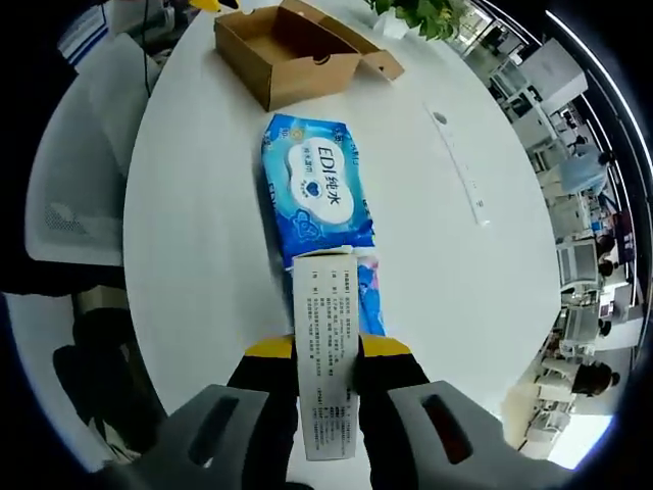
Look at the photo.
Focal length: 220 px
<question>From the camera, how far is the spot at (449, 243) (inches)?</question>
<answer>11.9 in, roughly.</answer>
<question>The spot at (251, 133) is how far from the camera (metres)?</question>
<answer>That's 0.262 m.</answer>
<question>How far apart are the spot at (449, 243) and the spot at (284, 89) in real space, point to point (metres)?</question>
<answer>It comes to 0.337 m.</answer>
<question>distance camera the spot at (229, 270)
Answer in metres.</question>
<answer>Close to 0.221 m.</answer>
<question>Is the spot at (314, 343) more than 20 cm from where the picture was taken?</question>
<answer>No.</answer>
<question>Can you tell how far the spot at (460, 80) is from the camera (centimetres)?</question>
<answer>Around 50.3 cm.</answer>
